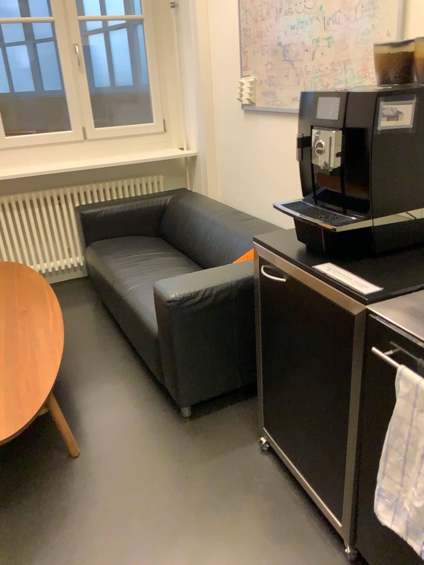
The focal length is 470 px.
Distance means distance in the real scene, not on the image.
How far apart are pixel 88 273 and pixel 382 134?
2757 millimetres

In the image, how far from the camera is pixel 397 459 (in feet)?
3.35

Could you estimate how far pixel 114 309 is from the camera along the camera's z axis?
2.69 m

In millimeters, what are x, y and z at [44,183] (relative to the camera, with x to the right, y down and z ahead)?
(-1150, -642, 3244)

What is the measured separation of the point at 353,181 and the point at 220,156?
196 cm

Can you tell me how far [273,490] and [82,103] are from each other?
2861mm

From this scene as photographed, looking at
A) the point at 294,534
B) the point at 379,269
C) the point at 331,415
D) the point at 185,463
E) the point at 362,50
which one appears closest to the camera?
the point at 379,269

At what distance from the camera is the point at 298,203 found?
1429mm

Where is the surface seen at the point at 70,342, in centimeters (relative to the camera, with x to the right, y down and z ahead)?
(-83, 39, 280)

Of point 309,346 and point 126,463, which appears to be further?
point 126,463

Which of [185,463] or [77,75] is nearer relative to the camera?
[185,463]

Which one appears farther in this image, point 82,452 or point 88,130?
point 88,130

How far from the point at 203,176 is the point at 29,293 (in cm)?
155

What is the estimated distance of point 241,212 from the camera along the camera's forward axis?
9.61ft

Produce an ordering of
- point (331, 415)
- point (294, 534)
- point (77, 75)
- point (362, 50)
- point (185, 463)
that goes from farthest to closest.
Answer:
1. point (77, 75)
2. point (185, 463)
3. point (362, 50)
4. point (294, 534)
5. point (331, 415)

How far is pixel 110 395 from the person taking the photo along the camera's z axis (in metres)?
2.31

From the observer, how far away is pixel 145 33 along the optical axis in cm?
337

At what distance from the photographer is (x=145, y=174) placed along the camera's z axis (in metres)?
3.54

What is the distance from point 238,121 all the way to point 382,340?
205cm

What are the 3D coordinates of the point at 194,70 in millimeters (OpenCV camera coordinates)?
(-115, -1412, 3229)

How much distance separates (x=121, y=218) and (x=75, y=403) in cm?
143

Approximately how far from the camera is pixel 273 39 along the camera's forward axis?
2.21 meters

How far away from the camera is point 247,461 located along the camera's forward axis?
1.85 metres
